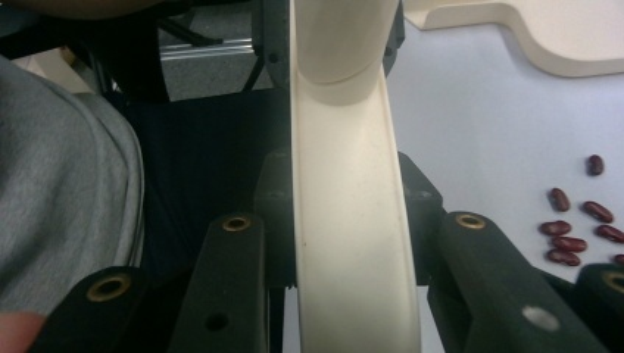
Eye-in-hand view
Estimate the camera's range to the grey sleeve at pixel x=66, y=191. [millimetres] 228 millimetres.
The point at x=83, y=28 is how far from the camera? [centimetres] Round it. Around 31 centimetres.
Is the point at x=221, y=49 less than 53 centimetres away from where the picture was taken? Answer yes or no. no
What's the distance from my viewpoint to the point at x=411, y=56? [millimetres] Around 266 millimetres.
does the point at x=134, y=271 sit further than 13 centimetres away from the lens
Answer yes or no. no
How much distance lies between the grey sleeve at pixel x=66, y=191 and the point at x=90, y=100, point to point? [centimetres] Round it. Just about 13 centimetres.
